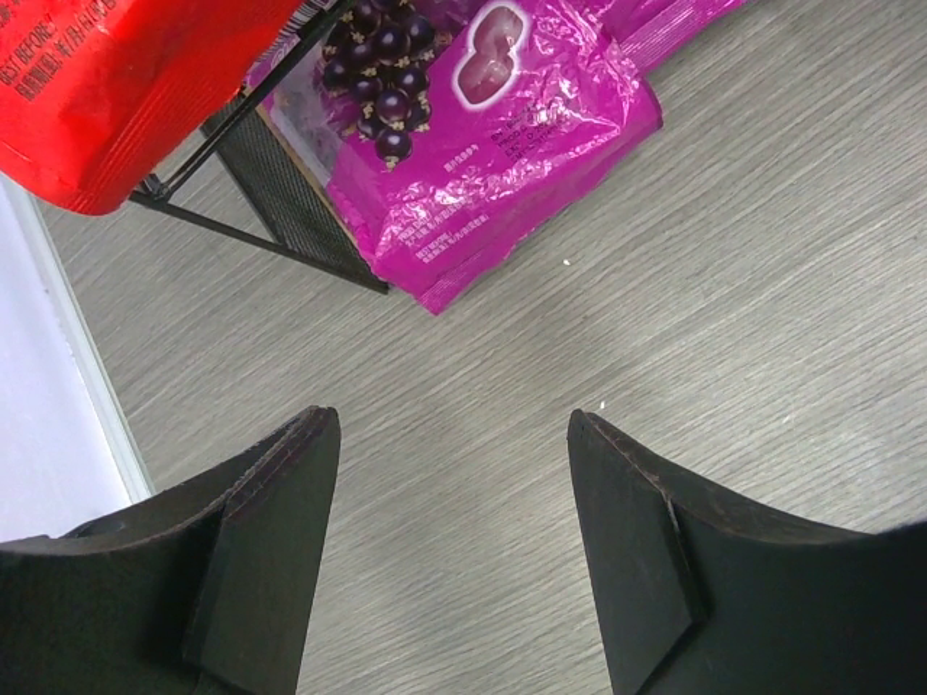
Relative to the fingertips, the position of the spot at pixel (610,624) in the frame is lower.
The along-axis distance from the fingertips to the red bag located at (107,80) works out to 3.2 cm.
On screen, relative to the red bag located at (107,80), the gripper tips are lower.
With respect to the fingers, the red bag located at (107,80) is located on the left.
